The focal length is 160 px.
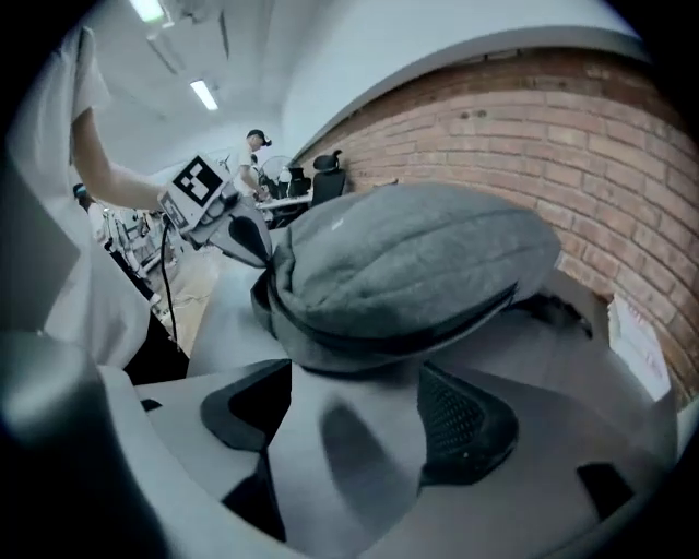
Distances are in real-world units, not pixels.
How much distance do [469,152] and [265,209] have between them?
1.77 m

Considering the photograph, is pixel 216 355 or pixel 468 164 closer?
pixel 216 355

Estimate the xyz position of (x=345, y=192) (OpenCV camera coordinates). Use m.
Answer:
(-0.043, -0.806, 1.382)

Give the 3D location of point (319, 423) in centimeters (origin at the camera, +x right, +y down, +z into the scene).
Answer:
(-2.5, 11.5, 10.8)

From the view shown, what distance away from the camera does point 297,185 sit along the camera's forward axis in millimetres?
1874

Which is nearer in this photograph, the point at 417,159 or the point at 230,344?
the point at 230,344

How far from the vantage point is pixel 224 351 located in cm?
16.1

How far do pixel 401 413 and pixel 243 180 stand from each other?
74.23 inches

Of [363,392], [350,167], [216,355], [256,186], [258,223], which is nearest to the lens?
[363,392]

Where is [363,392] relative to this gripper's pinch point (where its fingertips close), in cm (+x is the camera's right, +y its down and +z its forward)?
(1.8, 4.5, 2.3)

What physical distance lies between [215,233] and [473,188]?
748 millimetres

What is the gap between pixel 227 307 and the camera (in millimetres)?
223

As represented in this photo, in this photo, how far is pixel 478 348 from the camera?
0.487ft

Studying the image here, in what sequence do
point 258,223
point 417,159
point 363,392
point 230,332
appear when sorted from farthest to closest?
point 417,159
point 258,223
point 230,332
point 363,392

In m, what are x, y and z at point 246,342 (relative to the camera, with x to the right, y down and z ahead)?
(-0.127, 0.074, 0.174)

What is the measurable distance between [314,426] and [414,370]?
0.340 ft

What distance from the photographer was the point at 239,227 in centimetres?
23.4

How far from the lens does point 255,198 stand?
1470mm

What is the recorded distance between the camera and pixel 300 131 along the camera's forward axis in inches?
65.46

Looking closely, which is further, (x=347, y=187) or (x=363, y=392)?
(x=347, y=187)

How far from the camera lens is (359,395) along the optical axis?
12.7cm

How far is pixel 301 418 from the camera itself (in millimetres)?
111

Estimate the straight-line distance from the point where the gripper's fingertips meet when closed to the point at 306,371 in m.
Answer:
0.07

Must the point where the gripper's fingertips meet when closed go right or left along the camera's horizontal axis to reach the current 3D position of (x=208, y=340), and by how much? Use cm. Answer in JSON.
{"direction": "left", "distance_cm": 18.1}

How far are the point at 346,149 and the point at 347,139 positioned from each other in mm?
81

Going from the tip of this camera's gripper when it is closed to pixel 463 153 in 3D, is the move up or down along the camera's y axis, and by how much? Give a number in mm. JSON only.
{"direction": "up", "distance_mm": 529}

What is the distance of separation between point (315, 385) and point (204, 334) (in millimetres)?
175
